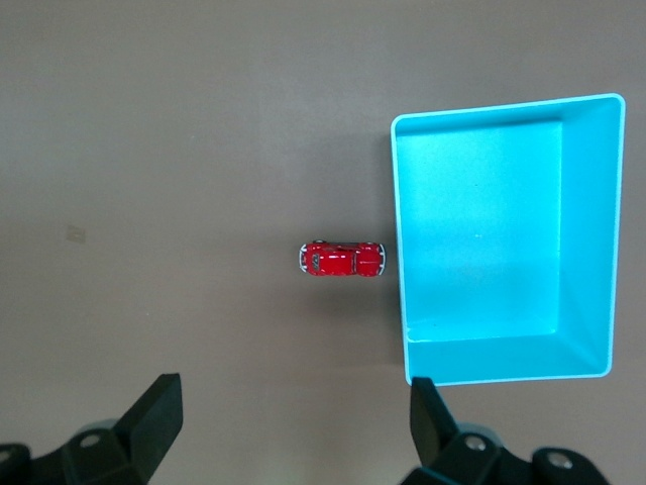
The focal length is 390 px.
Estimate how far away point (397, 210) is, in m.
0.435
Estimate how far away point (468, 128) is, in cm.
50.4
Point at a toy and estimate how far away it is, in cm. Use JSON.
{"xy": [342, 259], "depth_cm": 50.9}
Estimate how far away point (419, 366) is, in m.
0.510
